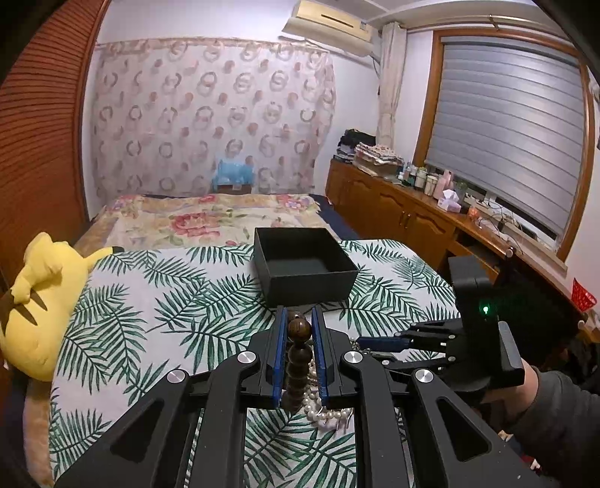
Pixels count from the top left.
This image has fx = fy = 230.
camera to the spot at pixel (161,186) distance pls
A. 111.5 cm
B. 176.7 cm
B
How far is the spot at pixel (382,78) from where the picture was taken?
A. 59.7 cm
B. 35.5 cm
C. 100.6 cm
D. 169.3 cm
D
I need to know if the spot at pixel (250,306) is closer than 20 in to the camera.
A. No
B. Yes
B
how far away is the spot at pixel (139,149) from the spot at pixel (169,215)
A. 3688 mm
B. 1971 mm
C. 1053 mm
C
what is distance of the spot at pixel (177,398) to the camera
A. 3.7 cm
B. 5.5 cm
B
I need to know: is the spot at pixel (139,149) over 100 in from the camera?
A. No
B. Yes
A
